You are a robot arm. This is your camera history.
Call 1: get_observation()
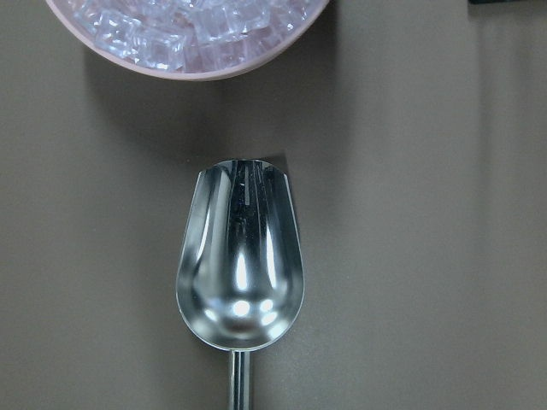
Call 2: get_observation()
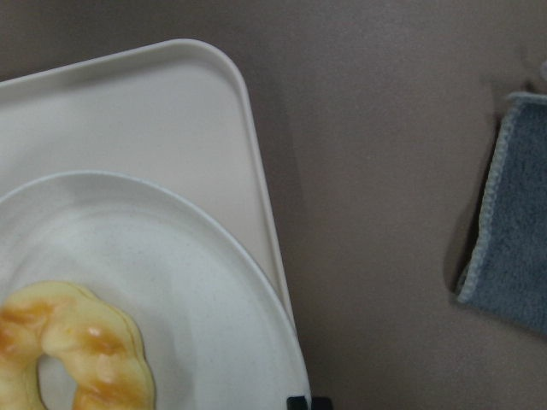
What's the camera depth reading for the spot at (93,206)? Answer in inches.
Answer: 7.4
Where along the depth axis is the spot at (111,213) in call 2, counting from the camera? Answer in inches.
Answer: 7.4
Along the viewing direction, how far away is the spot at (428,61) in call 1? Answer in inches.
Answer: 12.7
